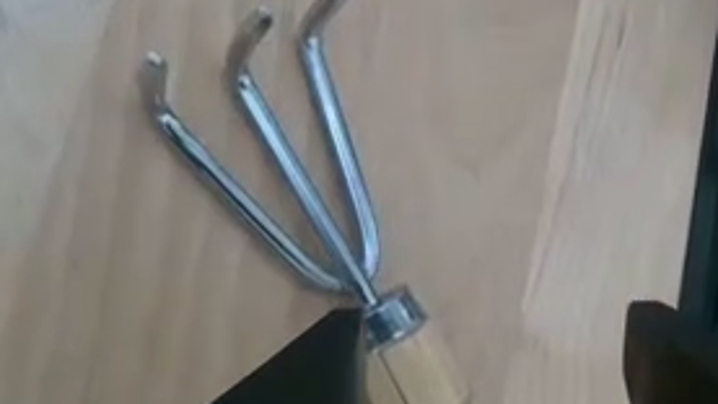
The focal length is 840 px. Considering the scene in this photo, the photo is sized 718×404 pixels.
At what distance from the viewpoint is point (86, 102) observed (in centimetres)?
14.1

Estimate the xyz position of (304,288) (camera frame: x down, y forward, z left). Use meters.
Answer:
(0.016, 0.155, 0.010)

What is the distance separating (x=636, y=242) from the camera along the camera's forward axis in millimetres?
191

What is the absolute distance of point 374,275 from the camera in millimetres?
158

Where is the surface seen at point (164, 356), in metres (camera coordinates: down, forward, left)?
(0.026, 0.143, 0.032)

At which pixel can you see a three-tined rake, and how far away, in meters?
[278,154], 0.153 meters

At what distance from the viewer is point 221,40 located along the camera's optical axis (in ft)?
0.501

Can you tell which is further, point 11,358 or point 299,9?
point 299,9

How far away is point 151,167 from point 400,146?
4.9 centimetres

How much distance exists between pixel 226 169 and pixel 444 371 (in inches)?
2.07

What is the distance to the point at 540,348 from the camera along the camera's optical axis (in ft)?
0.579

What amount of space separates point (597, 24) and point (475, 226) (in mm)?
60

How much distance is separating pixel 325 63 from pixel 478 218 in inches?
1.77

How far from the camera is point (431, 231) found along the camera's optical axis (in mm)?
168

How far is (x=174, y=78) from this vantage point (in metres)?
0.148

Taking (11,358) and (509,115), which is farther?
(509,115)

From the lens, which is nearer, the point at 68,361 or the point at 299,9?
the point at 68,361

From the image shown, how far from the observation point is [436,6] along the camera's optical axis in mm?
173

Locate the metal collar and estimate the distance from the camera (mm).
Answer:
(392,322), 148 mm
